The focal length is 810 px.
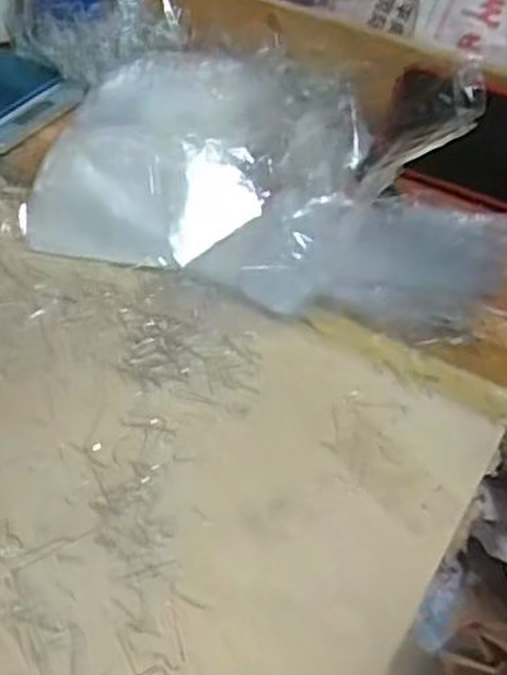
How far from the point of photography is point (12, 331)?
0.520 m

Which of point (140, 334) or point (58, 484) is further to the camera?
point (140, 334)

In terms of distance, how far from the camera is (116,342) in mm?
517

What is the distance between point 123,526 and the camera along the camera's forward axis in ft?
1.430

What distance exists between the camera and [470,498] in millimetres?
453

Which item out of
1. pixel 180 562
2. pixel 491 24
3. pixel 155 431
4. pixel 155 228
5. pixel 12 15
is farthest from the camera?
pixel 12 15

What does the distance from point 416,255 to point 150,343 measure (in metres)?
0.189

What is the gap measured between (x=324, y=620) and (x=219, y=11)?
1.585ft

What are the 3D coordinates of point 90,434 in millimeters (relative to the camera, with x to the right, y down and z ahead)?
(-95, 56, 476)

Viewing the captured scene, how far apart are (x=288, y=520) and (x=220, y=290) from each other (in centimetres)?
17.1

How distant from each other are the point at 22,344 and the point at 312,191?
0.760 feet

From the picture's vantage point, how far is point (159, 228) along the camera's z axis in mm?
562

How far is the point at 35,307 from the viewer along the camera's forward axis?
532 millimetres

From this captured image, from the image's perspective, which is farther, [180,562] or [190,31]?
[190,31]

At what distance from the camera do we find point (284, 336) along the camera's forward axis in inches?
20.33

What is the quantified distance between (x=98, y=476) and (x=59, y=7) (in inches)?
16.48

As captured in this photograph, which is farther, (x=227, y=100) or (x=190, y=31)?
(x=190, y=31)

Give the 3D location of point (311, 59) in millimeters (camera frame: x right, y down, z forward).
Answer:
(46, -220, 639)

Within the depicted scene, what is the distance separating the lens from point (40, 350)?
1.683 ft

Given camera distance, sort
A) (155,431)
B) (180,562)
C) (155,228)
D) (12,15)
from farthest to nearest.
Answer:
(12,15)
(155,228)
(155,431)
(180,562)

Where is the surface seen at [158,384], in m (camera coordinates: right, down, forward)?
(-0.058, 0.029, 0.497)

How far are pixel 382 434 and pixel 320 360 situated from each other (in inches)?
2.43

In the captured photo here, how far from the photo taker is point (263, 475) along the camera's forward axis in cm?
45.2
